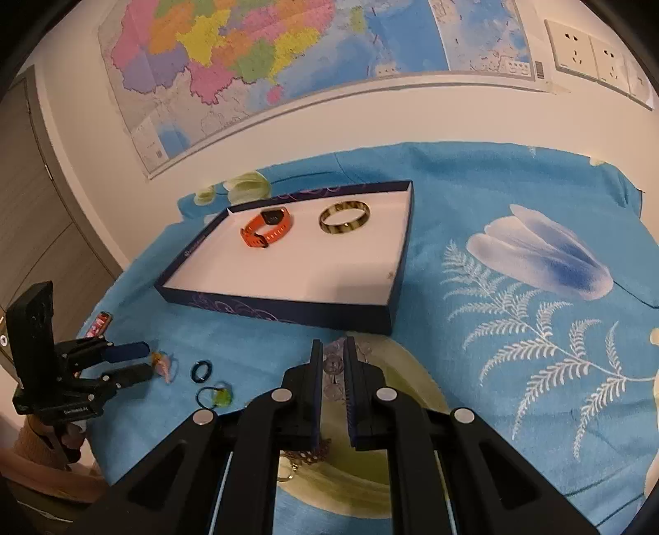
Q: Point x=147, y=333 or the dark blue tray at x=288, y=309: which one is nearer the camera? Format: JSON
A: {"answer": "dark blue tray at x=288, y=309"}
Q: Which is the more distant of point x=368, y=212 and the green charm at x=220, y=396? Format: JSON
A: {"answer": "point x=368, y=212"}
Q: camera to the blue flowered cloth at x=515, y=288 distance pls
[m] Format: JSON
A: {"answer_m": 0.157}
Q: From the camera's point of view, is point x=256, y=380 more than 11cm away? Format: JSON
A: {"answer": true}
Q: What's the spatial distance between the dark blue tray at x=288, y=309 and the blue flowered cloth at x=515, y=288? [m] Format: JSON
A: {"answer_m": 0.176}
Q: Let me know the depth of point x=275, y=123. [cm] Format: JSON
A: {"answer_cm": 36.9}
